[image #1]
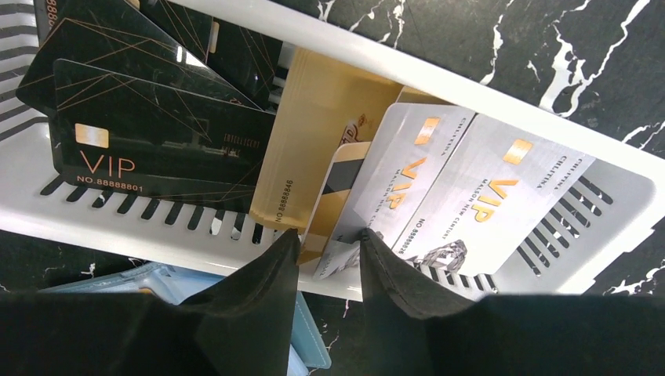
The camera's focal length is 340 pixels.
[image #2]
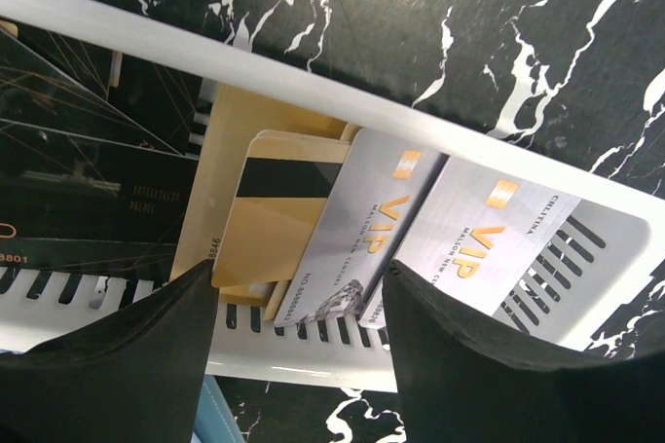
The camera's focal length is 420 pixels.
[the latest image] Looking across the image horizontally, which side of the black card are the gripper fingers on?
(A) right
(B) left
A

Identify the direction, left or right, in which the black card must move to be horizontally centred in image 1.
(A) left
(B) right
B

